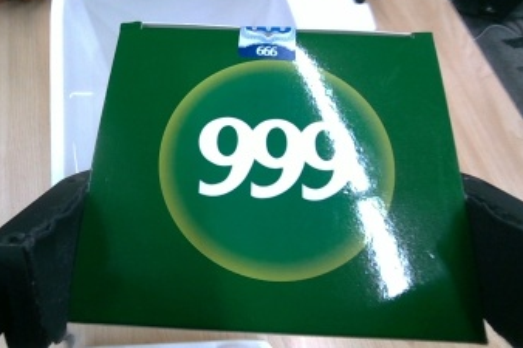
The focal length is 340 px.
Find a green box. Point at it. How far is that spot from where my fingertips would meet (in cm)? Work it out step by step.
Where the fingertips would meet: pixel (264, 181), depth ≈ 11.2 cm
Green box: pixel (276, 223), depth ≈ 8.0 cm
Forward = object depth − fingertip depth = 8.0 − 11.2 = -3.2 cm
Right of the fingertips ≈ 0.0 cm
Down from the fingertips ≈ 0.8 cm
Straight-line distance = √(forward² + right² + down²) = √((-3.2)² + 0.0² + 0.8²) = 3.3 cm
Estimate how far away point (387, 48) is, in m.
0.094
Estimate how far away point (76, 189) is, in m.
0.079
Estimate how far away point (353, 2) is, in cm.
40.7
